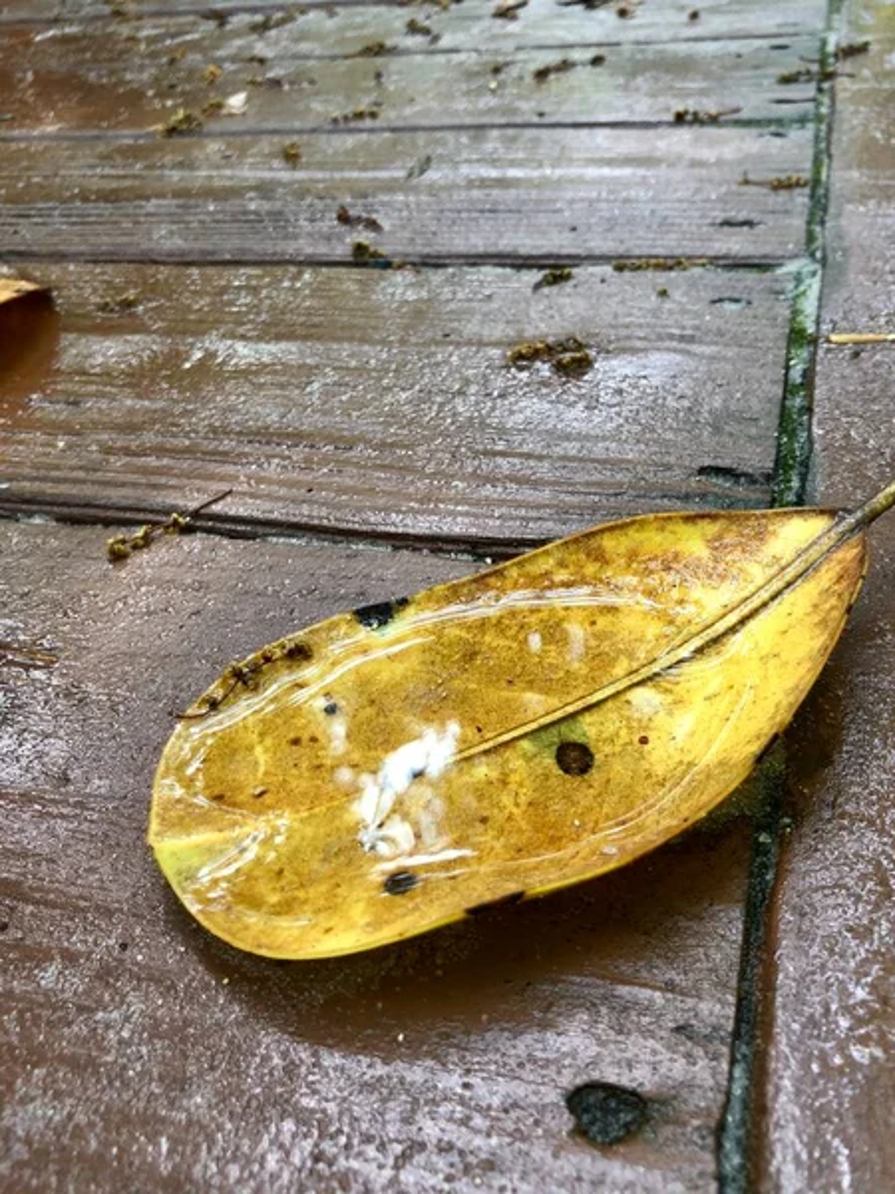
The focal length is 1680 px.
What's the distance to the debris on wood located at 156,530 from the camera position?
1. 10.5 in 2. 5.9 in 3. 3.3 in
1.

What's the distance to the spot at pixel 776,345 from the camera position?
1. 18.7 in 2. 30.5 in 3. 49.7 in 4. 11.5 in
4.

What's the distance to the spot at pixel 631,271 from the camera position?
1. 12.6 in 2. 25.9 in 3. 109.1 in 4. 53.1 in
1.

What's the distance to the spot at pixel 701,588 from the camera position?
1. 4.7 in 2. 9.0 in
2.

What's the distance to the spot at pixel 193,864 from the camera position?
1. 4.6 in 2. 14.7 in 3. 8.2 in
3.

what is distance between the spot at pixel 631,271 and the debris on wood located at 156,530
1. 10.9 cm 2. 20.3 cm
1.

